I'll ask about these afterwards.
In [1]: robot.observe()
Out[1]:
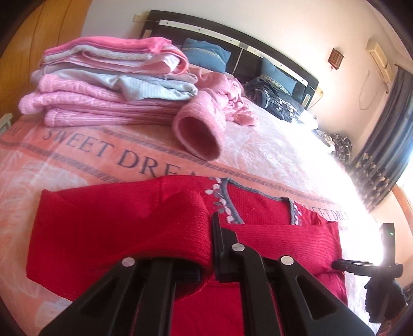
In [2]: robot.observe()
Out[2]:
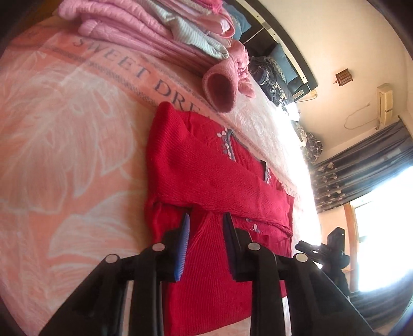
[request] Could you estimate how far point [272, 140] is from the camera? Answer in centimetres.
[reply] 63.2
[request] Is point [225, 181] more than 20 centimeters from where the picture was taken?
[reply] Yes.
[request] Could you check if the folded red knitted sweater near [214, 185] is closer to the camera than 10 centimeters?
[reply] No.
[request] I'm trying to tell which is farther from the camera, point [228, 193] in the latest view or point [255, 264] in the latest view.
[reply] point [228, 193] in the latest view
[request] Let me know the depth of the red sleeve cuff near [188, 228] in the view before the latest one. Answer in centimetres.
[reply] 8.6
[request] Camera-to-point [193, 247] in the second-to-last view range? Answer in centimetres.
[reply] 7.0
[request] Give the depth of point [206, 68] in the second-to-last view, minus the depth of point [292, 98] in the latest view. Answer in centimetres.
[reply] -28.5
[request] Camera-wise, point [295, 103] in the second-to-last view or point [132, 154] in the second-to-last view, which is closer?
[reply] point [132, 154] in the second-to-last view
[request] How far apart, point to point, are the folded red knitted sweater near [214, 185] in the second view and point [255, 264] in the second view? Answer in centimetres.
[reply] 18.9
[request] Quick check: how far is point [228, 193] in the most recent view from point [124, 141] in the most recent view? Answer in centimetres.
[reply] 18.3
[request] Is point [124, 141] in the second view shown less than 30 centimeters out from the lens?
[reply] Yes.
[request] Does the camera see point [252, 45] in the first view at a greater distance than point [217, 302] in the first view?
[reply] Yes.
